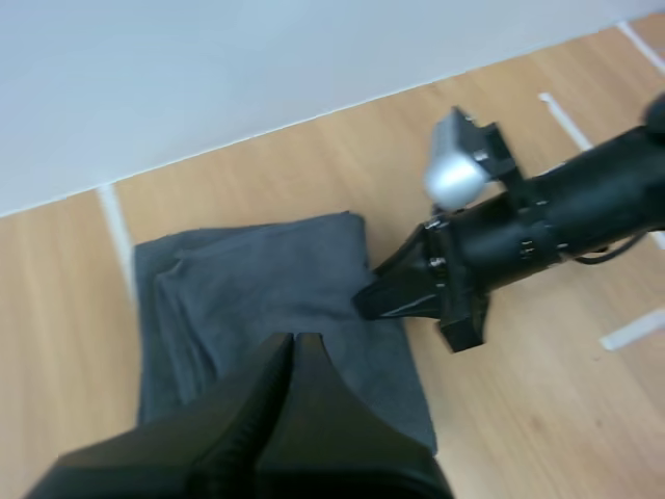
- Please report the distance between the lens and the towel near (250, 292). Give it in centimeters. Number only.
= 32.2
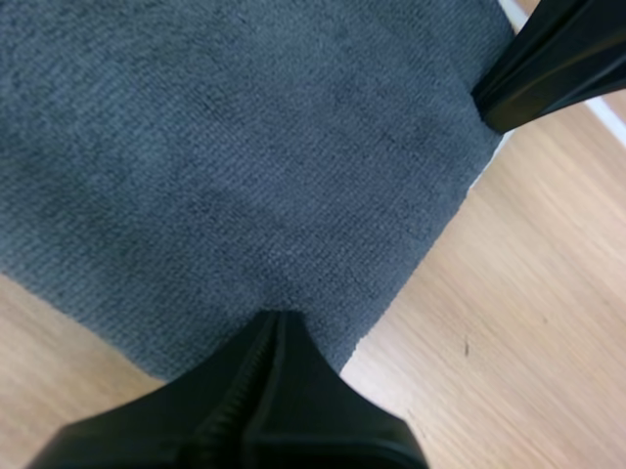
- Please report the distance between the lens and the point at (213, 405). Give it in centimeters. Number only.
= 6.3
